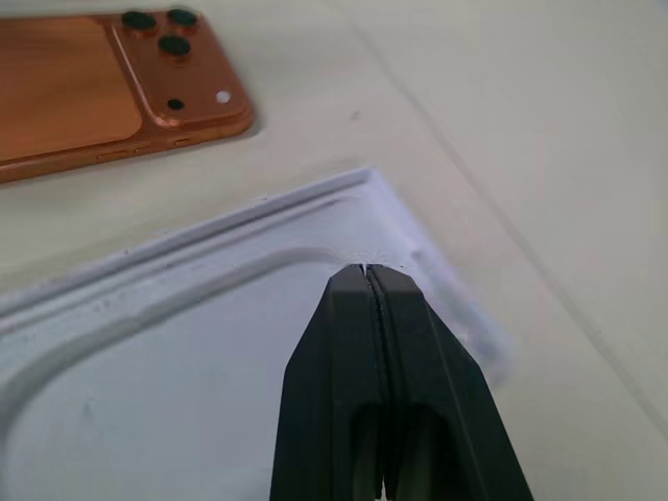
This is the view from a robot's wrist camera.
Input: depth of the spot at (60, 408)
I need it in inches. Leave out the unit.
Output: 5.2
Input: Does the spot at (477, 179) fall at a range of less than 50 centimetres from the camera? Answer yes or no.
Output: Yes.
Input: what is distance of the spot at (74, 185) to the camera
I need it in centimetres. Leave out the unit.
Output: 17.6
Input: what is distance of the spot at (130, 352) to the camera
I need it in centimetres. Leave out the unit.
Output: 14.4
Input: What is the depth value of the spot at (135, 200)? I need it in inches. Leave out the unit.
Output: 7.0
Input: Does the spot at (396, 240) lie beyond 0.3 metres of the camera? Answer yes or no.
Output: No.
